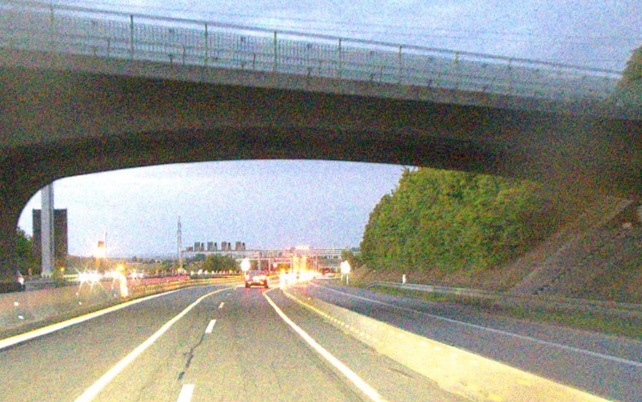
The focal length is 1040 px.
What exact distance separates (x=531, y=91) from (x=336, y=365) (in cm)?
2538

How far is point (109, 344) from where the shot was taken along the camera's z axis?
19.7 meters

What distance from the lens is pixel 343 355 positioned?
18449 mm

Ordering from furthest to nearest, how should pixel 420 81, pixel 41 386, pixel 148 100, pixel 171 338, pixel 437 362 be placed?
1. pixel 420 81
2. pixel 148 100
3. pixel 171 338
4. pixel 437 362
5. pixel 41 386

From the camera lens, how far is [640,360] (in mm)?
18275

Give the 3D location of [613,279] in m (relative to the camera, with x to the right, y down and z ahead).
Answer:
(11.65, 3.00, 42.45)

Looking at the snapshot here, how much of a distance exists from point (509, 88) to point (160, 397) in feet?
95.6

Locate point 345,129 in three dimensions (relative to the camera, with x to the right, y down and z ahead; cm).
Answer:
(83, -243, 3756)

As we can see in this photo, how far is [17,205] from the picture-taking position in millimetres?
38372

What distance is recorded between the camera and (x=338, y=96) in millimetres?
35812

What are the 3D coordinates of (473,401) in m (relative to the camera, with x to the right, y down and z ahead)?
(1.77, 2.22, 12.19)

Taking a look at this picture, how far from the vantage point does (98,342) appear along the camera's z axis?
20413mm

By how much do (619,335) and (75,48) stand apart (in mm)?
16831

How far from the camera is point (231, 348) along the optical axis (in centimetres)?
1949

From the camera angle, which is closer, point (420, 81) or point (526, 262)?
point (420, 81)

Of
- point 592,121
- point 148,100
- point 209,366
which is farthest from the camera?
point 592,121

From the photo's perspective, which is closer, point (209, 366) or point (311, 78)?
point (209, 366)

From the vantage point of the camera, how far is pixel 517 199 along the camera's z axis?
211 ft

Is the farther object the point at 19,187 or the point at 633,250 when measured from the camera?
the point at 633,250

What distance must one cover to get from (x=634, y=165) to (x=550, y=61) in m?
8.33

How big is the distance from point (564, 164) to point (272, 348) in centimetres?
3518

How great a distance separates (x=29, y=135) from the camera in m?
31.5

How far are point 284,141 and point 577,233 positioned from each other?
21167 mm
